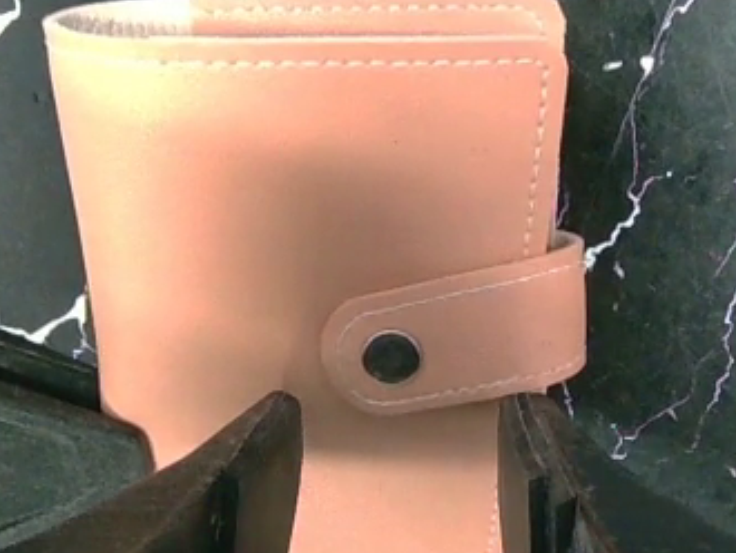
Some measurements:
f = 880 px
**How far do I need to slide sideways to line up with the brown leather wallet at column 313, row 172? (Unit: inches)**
0.4 inches to the left

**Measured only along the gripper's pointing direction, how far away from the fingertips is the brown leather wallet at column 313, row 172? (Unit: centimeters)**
Approx. 1.6 centimeters

